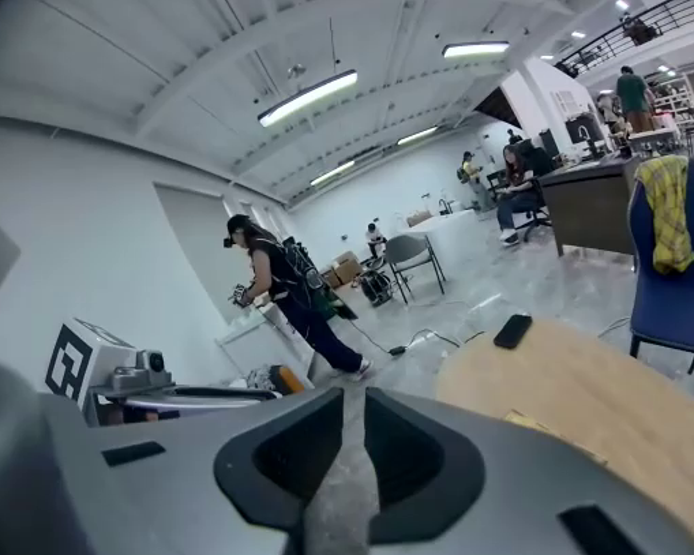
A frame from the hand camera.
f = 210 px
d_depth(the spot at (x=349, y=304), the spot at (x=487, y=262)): 4 feet
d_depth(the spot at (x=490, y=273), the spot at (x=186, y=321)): 2 feet
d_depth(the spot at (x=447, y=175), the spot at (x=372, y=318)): 7 feet
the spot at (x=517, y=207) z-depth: 6 feet
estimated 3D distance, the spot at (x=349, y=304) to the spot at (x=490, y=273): 7 feet
